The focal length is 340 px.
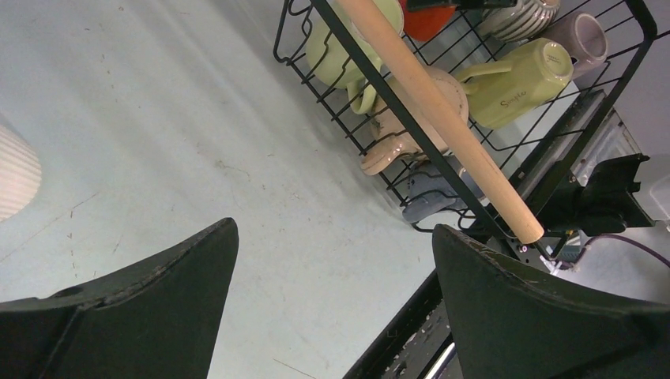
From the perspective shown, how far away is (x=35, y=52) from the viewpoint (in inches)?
12.28

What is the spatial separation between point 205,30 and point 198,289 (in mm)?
356

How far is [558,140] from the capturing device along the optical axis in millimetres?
577

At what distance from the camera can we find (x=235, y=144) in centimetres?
37.0

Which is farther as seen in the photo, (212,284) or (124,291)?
(212,284)

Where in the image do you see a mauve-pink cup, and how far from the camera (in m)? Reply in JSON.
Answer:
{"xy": [586, 35], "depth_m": 0.471}

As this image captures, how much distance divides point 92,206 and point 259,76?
0.217m

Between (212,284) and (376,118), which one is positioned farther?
(376,118)

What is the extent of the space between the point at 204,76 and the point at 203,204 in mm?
139

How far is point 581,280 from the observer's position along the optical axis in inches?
21.29

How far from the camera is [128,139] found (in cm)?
33.0

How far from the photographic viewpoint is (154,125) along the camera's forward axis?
341mm

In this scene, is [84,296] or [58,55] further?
[58,55]

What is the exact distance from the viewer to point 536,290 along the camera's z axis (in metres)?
0.076

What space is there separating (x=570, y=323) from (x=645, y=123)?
2.620 ft

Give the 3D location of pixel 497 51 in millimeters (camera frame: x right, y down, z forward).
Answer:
(249, -216, 523)

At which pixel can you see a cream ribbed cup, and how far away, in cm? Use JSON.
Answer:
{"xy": [14, 180], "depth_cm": 25.5}

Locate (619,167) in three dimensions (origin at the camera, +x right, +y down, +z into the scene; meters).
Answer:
(0.351, -0.029, 0.418)

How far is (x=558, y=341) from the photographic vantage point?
65mm
